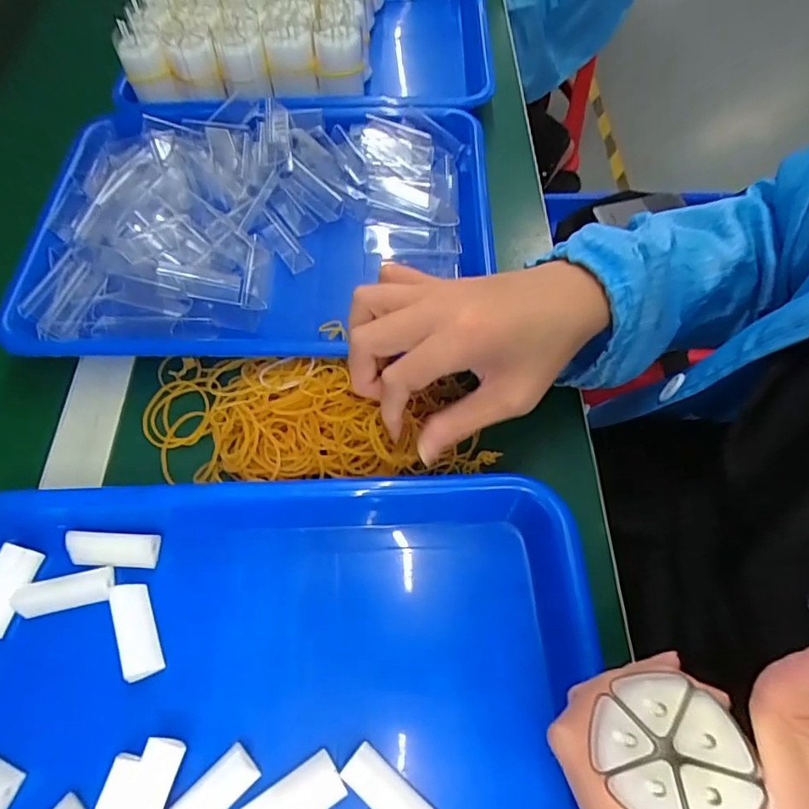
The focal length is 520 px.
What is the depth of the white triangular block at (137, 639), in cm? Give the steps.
Endpoints: (123, 584), (144, 679)
Actual size ≈ 4.9 cm
Size in the image = sqrt((144 - 123)^2 + (679 - 584)^2) = 97 px
Depth = focal length * actual size / size in the image = 520 * 4.9 / 97 = 26.3 cm
